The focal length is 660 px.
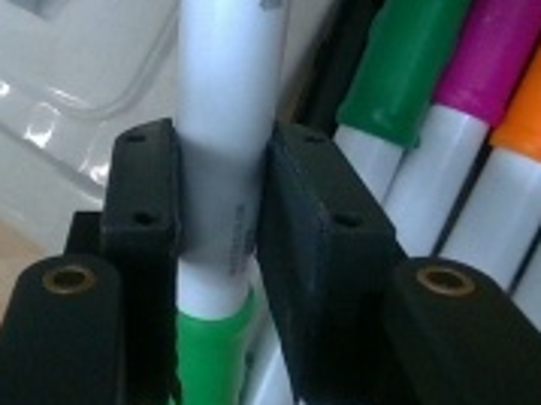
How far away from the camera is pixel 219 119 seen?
3.58 inches

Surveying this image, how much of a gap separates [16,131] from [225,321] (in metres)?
0.12

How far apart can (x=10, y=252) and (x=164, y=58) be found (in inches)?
2.99

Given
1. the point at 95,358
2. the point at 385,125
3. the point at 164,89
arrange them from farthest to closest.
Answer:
the point at 164,89, the point at 385,125, the point at 95,358

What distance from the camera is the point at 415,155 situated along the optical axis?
5.96 inches

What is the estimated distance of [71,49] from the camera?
0.19 metres

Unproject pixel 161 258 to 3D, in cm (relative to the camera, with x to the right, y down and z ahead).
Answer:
(-1.2, 0.6, 7.3)

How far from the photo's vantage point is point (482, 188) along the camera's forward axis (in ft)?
0.49

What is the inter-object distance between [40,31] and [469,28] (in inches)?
4.71

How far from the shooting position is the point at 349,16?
6.45 inches

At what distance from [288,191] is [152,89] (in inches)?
4.17

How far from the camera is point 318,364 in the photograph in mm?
78

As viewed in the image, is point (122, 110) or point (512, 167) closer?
point (512, 167)

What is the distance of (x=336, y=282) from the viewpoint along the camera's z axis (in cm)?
7.4

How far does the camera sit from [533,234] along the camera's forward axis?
150mm

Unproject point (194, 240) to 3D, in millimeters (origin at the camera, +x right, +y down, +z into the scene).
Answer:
(-11, 6, 98)

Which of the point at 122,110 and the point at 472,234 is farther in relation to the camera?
the point at 122,110

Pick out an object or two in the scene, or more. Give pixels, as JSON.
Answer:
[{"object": "green cap", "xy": [204, 388]}]
